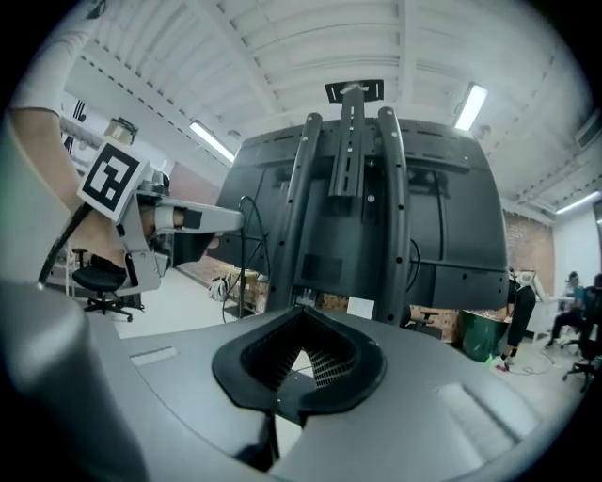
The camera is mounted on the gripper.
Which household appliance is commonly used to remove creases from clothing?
An iron
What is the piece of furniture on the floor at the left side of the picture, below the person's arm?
It is a black office chair on wheels.
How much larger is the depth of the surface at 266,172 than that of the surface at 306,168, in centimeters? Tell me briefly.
That's about 21.5 cm.
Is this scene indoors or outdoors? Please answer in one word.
Indoors
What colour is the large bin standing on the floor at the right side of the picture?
The large bin is green.
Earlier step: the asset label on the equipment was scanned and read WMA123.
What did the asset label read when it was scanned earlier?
The asset label read WMA123.
